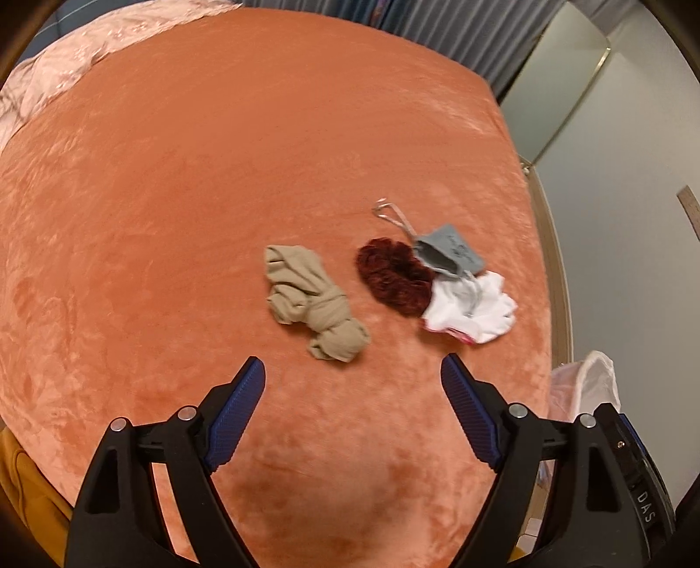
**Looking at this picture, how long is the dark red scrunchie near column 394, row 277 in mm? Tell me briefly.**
That's around 85 millimeters.

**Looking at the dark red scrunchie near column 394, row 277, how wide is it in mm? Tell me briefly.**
It's about 59 millimeters across.

